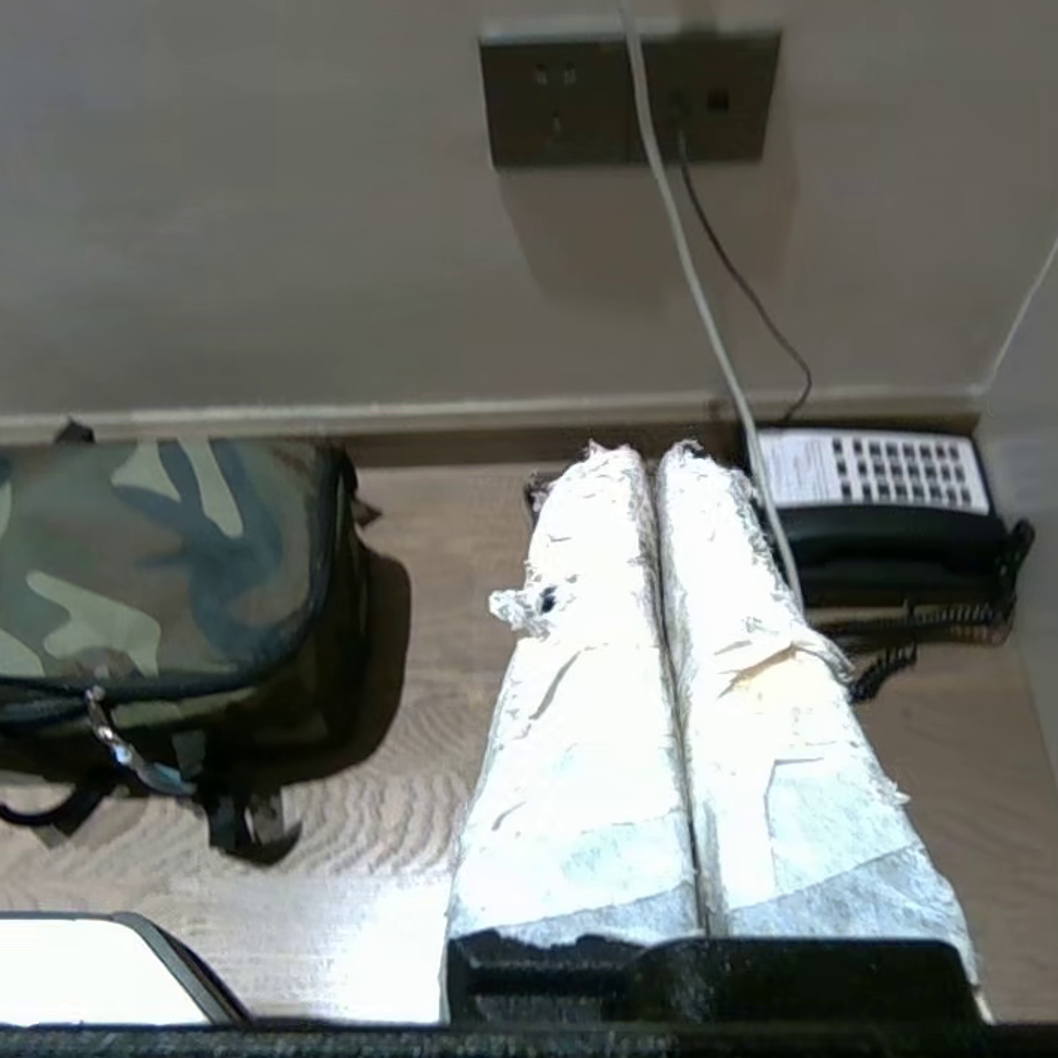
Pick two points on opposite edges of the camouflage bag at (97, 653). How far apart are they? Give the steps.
Physical size ≈ 30.0 cm
Edge pixels: (71, 831), (128, 444)
Size in the image = sqrt((128 - 71)^2 + (831 - 444)^2) = 391 px
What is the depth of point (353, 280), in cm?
71.8
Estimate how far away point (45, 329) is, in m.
0.76
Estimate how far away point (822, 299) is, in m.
0.74
